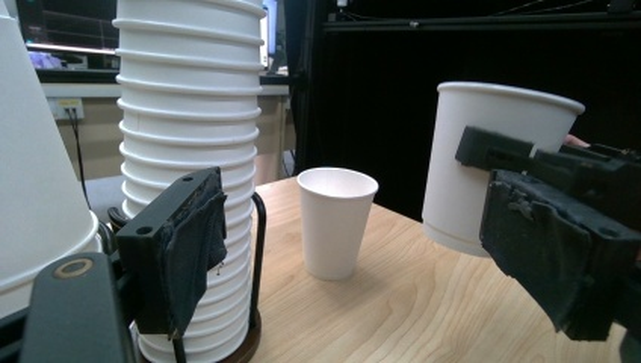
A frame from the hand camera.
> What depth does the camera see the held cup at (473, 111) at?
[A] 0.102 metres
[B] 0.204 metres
B
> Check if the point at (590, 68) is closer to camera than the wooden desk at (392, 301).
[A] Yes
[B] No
B
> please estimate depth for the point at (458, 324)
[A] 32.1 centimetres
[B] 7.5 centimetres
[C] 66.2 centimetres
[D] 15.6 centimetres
A
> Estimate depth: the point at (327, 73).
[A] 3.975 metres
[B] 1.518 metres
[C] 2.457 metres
B
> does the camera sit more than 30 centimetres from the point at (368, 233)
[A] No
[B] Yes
B
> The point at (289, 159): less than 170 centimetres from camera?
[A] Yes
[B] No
B
